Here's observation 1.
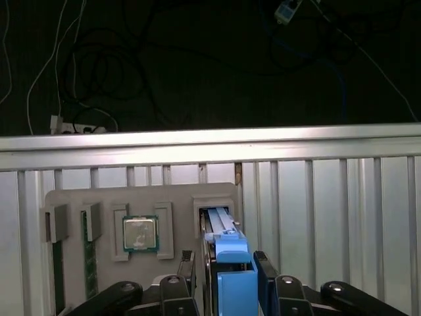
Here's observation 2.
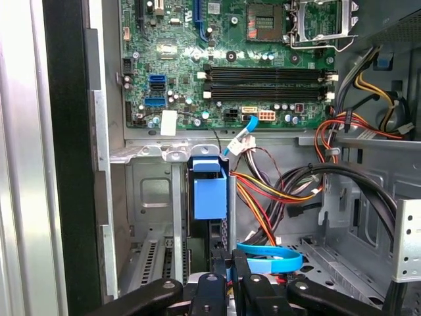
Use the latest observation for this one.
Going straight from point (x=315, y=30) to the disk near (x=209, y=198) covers 9.9in.
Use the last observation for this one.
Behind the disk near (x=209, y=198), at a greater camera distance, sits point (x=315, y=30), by 5.3in.
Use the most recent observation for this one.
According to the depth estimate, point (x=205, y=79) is 11.4in from the camera.
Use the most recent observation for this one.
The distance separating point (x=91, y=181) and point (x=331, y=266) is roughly 9.8in.
